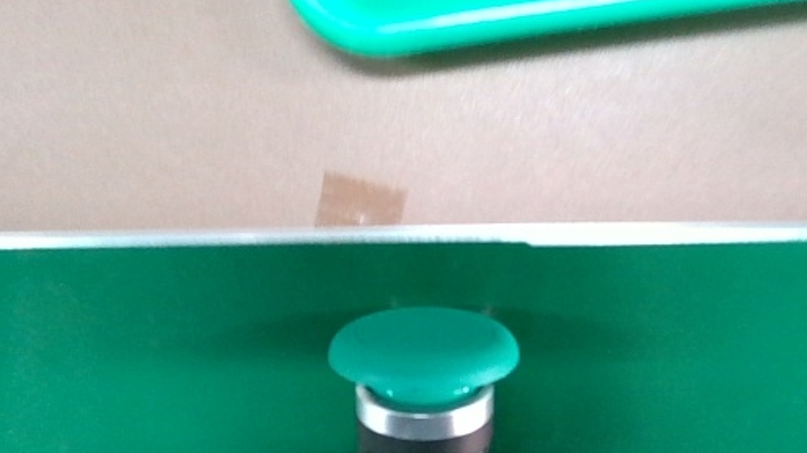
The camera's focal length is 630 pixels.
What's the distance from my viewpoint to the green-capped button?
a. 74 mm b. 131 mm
b
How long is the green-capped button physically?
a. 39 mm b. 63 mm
a
